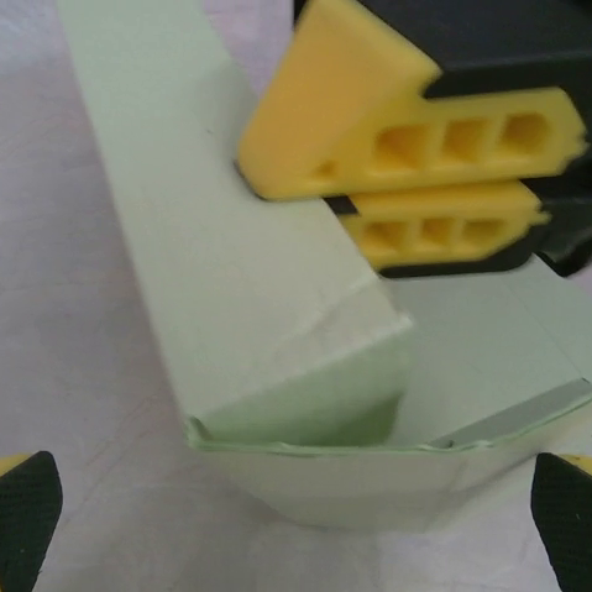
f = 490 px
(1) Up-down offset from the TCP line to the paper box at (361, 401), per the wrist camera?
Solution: 1.7 cm up
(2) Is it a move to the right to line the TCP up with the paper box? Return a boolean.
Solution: true
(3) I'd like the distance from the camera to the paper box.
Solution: 8.9 cm
